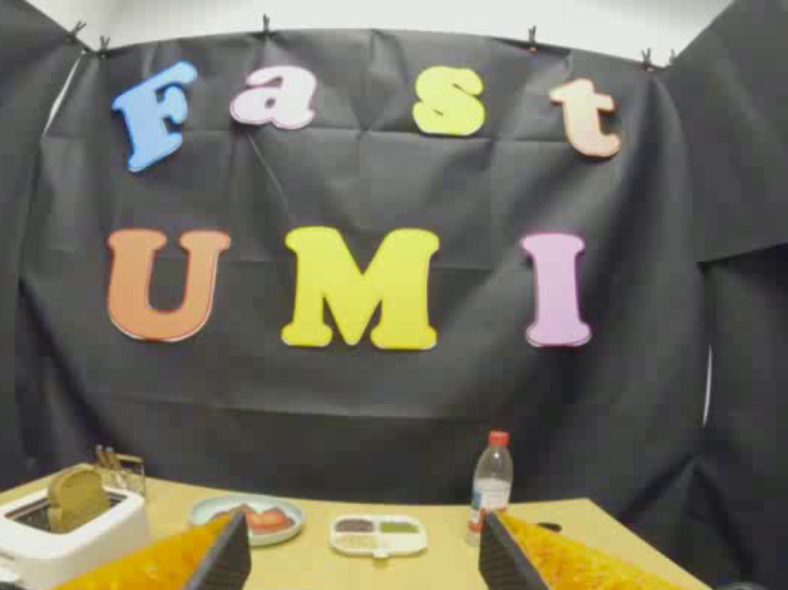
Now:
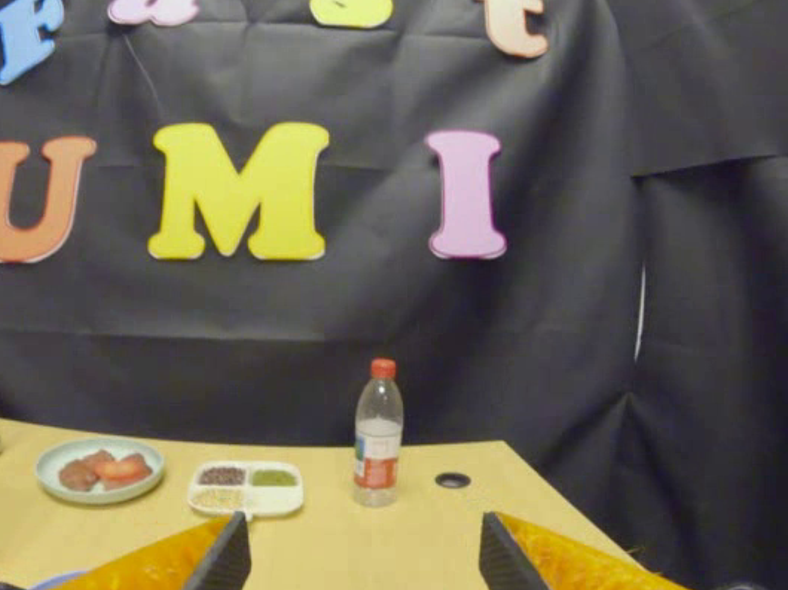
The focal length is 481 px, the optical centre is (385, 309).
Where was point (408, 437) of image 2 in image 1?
[514, 493]
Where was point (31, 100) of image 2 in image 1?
[162, 189]
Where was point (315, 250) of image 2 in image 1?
[429, 341]
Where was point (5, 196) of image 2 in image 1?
[144, 280]
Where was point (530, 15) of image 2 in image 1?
[603, 114]
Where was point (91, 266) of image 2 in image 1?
[226, 348]
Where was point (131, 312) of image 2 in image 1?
[267, 390]
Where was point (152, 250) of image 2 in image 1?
[285, 337]
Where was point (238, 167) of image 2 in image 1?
[361, 268]
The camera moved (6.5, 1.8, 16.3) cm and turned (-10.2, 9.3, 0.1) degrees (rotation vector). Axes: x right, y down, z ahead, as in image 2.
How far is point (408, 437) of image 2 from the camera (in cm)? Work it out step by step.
Same point in image 1: (514, 493)
Lens distortion: too large to triangulate
Depth: about 100.4 cm
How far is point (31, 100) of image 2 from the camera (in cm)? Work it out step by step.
Same point in image 1: (162, 189)
Lens distortion: too large to triangulate
Depth: about 74.9 cm
